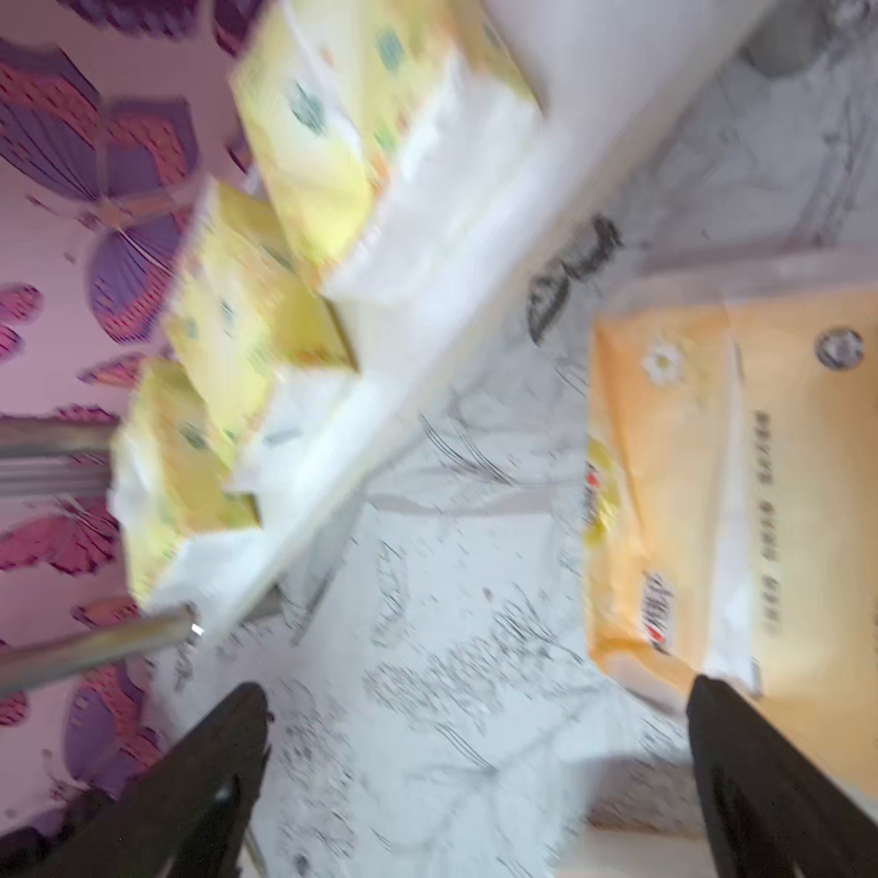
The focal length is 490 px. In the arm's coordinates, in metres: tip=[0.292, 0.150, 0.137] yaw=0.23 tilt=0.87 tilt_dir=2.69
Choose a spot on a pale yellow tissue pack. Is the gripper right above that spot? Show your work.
Pale yellow tissue pack: pixel (780, 404)
Where the gripper would land: (677, 602)
Gap right in the picture: about 0.033 m
Gap up in the picture: about 0.060 m
Picture right, in the arm's axes = (cos(yaw), sin(yaw)) = (cos(0.23), sin(0.23)) = (0.974, 0.228)
Picture up, in the arm's axes = (-sin(yaw), cos(yaw)) = (-0.228, 0.974)
Move = gap right * picture right + gap up * picture up = 0.033 * (0.974, 0.228) + 0.060 * (-0.228, 0.974) = (0.018, 0.066) m
New position = tip + move = (0.292, 0.150) + (0.018, 0.066) = (0.310, 0.216) m
Length of the move = sqrt(0.018^2 + 0.066^2) = 0.068 m
Lined up (within 0.02 m)? 0.068 >= 0.02, so no
